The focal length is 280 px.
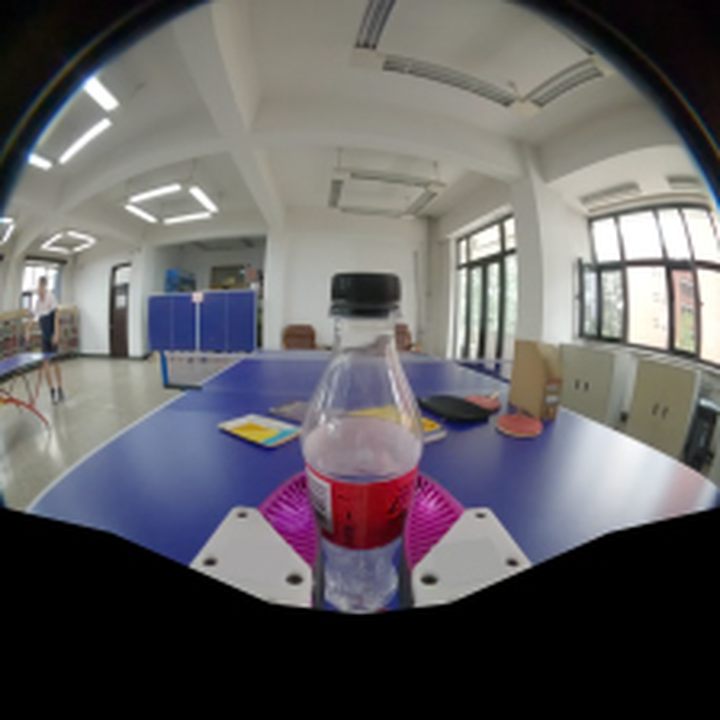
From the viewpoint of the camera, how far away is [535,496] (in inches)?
15.55

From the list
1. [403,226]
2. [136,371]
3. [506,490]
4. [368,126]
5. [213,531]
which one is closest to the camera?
[213,531]

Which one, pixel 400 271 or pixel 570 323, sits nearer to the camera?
pixel 570 323

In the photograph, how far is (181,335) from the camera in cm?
561.9

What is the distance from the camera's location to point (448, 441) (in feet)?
2.212

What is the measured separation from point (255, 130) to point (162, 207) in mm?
4323

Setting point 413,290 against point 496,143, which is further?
point 413,290

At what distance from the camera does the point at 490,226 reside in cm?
451.9

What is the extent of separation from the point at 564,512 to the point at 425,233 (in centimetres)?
698.9

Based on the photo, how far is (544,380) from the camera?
78.9 cm

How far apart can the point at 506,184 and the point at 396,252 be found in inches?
129.18

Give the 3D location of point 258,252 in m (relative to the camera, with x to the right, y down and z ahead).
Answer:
(-3.118, -3.274, 7.801)

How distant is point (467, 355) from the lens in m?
5.607

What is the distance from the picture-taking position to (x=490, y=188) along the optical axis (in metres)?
3.785

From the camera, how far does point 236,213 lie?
18.102ft

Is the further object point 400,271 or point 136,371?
point 400,271

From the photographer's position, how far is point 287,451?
597 mm

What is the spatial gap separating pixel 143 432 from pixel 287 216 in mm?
6267

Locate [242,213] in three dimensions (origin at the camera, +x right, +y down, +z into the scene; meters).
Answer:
(-2.766, -3.413, 5.545)

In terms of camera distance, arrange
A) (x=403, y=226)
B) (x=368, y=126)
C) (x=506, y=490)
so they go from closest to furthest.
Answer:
(x=506, y=490), (x=368, y=126), (x=403, y=226)

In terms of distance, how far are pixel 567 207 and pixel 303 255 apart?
17.504 ft

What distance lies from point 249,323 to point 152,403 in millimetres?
3284

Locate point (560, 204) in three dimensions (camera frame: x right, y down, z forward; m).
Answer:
(2.678, -2.070, 2.550)
